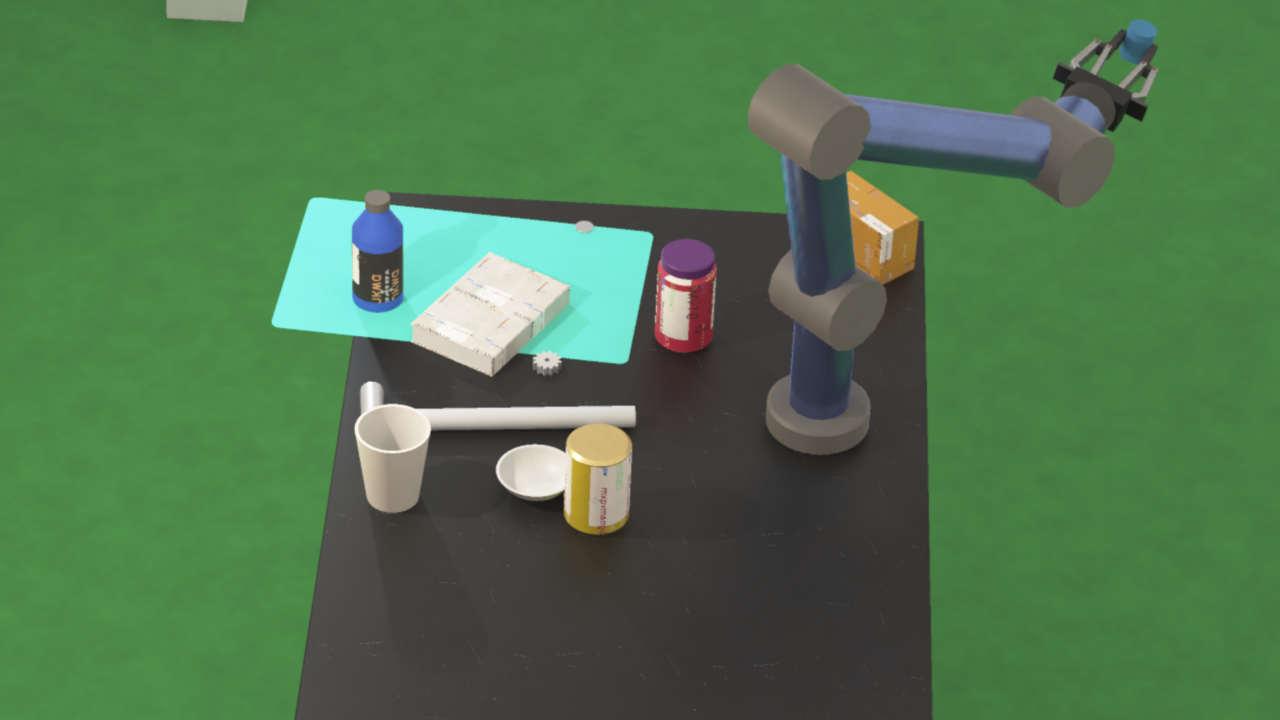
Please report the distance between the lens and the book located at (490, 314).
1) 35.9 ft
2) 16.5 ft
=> 2)
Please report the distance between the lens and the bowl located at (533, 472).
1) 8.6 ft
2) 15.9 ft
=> 2)
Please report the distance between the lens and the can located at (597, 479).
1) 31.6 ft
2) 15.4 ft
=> 2)
